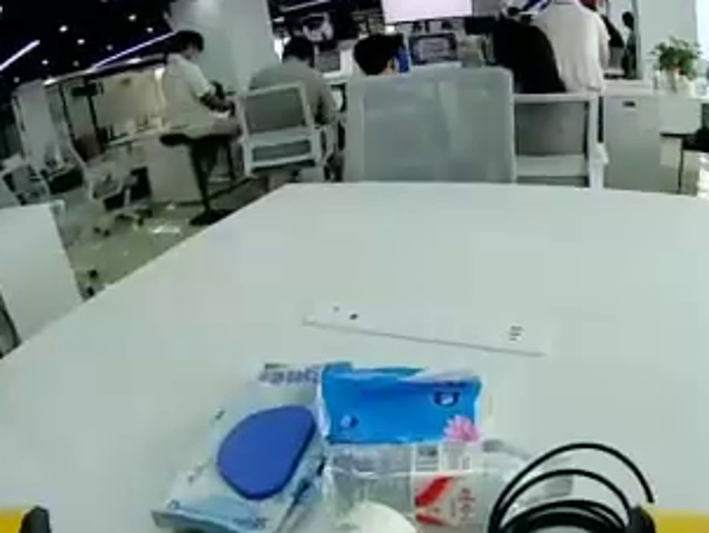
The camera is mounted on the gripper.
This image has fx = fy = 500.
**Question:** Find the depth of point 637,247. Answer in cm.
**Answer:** around 71 cm

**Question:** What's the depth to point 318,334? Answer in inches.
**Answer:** around 24 in

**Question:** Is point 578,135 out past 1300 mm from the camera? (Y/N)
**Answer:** Y

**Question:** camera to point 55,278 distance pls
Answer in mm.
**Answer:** around 2024 mm

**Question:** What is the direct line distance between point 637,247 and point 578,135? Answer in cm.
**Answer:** around 128 cm

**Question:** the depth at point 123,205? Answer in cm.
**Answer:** around 453 cm

